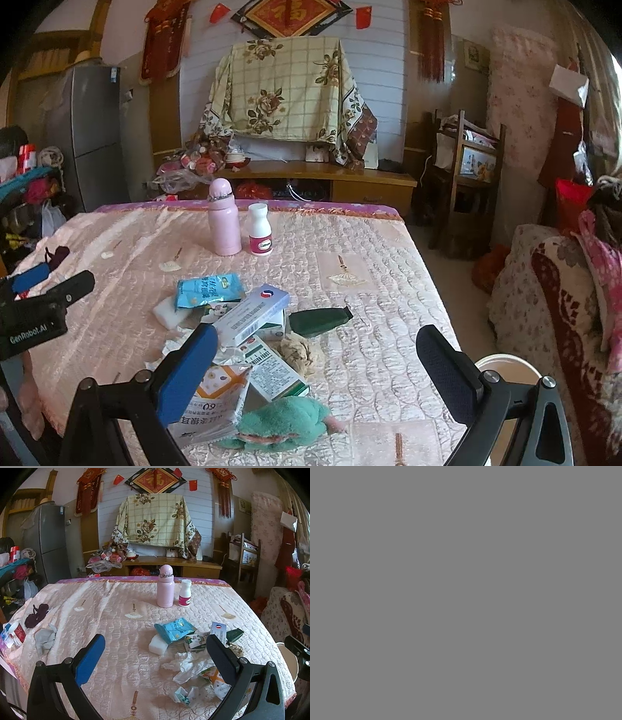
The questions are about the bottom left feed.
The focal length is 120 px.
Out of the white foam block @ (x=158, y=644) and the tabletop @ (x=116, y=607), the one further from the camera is the tabletop.
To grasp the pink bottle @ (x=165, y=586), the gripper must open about 3 inches.
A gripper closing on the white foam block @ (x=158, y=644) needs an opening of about 2 inches.
